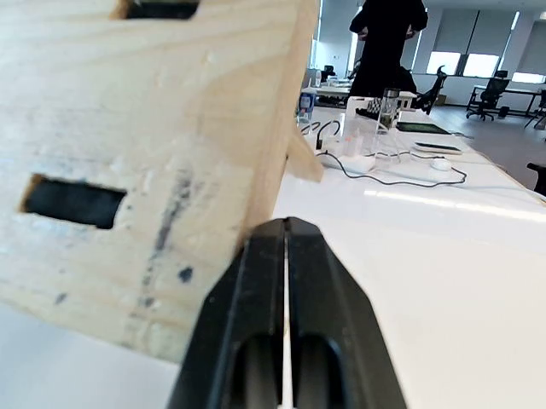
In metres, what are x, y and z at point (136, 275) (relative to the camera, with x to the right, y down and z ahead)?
(-0.045, 0.019, 0.084)

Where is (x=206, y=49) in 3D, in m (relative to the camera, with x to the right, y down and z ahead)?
(-0.026, -0.061, 0.095)

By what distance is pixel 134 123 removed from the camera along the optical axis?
93mm

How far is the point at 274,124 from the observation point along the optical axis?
0.090 m

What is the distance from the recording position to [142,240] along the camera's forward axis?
8.6cm

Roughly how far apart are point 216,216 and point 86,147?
5.6 cm

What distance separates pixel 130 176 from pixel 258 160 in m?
0.045

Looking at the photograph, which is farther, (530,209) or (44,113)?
(530,209)

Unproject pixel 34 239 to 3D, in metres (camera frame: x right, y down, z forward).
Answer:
(-0.086, 0.008, 0.091)

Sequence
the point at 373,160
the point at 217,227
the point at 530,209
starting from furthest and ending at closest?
the point at 373,160, the point at 530,209, the point at 217,227

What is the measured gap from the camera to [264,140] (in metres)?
0.087

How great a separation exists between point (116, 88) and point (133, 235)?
0.057 metres

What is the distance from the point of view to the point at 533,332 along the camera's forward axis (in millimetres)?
286

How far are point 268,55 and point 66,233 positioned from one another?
9.4 centimetres

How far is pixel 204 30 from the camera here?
96mm

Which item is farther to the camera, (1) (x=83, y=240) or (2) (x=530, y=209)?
(2) (x=530, y=209)

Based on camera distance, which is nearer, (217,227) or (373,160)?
(217,227)

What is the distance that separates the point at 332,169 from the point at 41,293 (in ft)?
2.367

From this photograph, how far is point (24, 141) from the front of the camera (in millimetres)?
99

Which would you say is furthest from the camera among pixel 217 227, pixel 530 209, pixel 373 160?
pixel 373 160

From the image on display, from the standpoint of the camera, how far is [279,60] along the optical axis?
0.092 m

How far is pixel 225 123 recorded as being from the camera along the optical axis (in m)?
0.090

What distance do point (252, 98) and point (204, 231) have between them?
49mm
